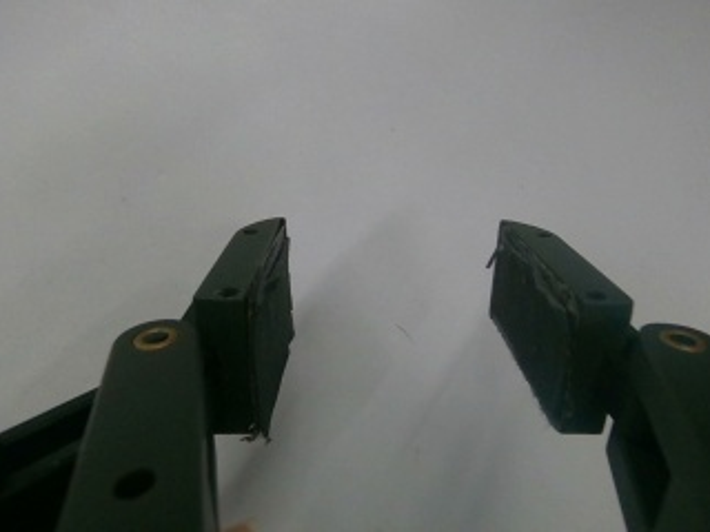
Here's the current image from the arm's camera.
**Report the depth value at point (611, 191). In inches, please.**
6 in

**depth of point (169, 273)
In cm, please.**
13 cm

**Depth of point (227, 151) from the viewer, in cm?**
15 cm

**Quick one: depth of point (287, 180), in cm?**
15 cm

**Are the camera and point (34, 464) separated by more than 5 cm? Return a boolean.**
true

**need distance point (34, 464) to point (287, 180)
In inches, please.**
4 in

